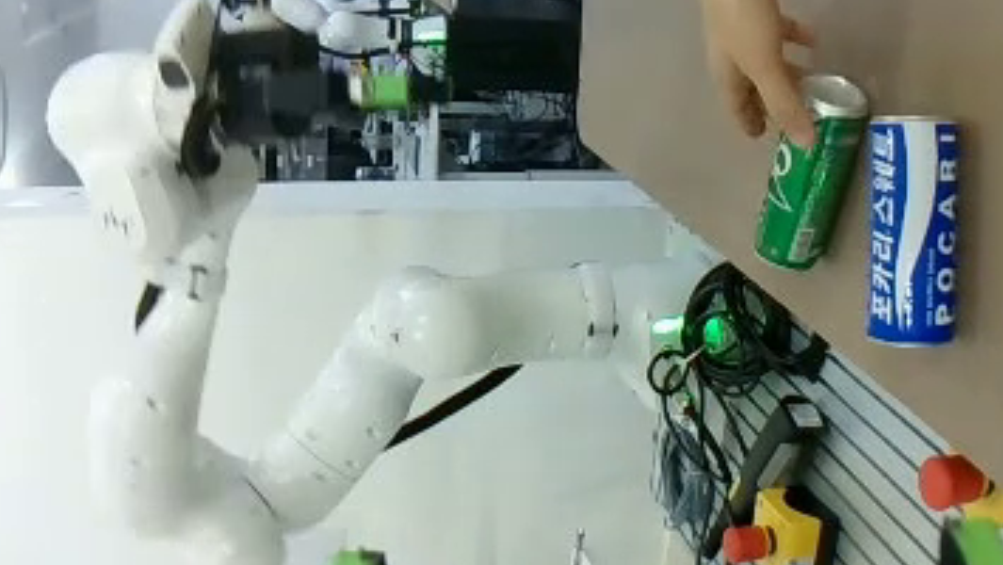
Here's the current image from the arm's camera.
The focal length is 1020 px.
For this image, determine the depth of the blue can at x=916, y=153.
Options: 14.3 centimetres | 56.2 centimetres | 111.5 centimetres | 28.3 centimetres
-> 56.2 centimetres
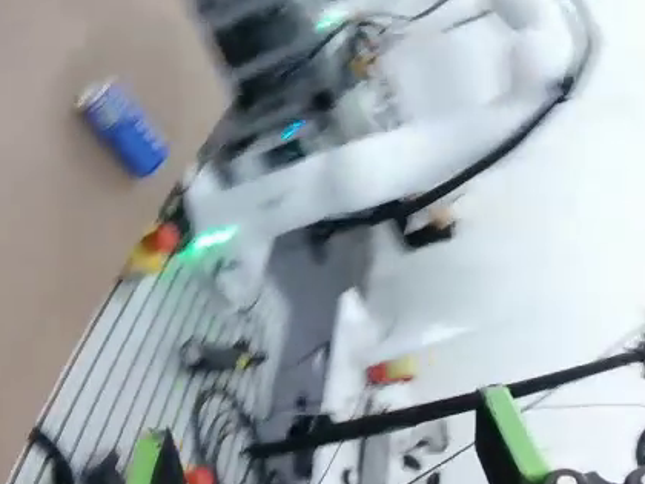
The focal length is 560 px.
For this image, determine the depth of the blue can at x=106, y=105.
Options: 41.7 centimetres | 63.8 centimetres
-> 63.8 centimetres
